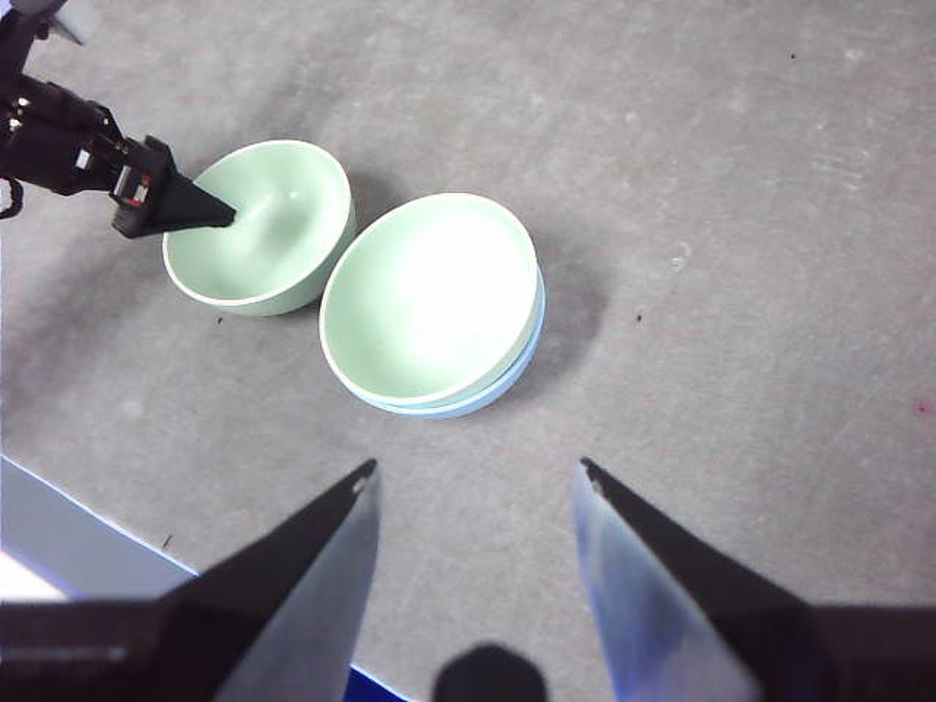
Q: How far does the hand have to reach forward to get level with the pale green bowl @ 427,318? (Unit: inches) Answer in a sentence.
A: For the fingertips to be even with the pale green bowl @ 427,318, the arm must advance 11.7 in.
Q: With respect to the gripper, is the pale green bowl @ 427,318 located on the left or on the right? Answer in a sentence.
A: The pale green bowl @ 427,318 is positioned to the gripper's left.
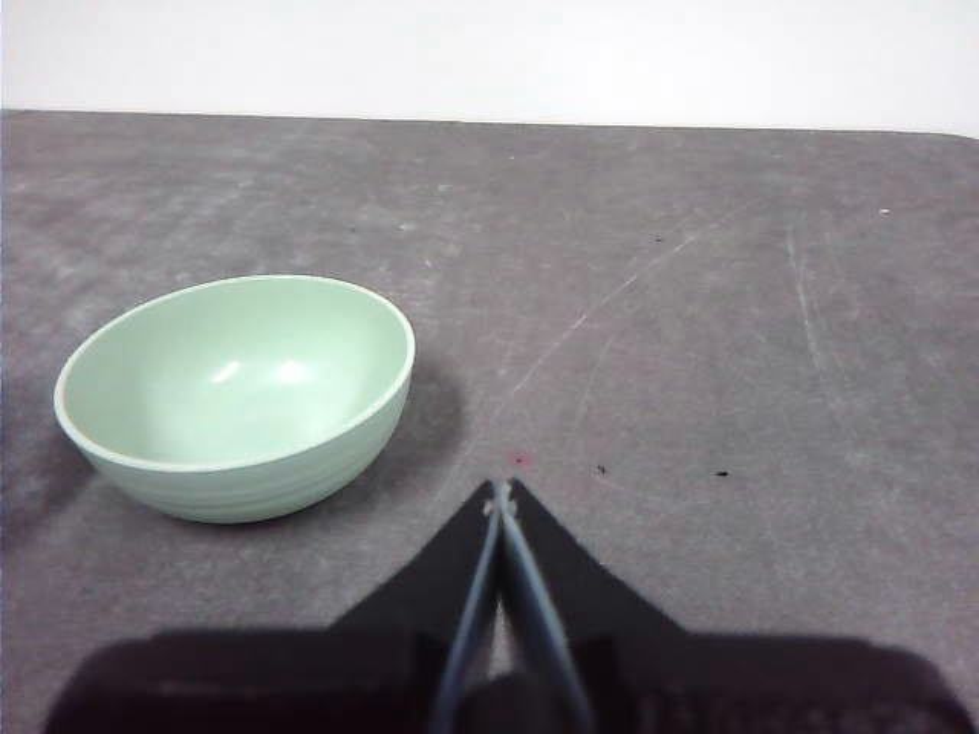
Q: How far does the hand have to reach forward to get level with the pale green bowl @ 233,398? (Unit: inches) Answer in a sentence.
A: For the fingertips to be even with the pale green bowl @ 233,398, the arm must advance 7.4 in.
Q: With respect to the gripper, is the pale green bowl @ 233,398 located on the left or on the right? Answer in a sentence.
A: The pale green bowl @ 233,398 is positioned to the gripper's left.
